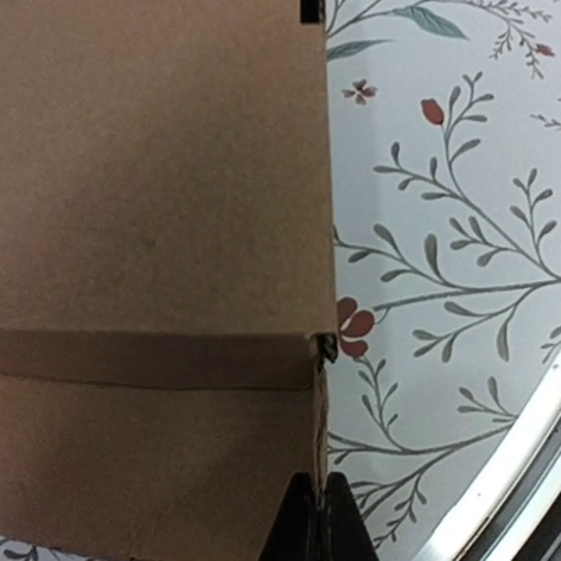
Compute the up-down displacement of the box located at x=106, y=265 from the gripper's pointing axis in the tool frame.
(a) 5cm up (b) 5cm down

a

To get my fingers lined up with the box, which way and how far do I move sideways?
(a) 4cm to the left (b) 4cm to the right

a

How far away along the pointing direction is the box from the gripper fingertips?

2cm.

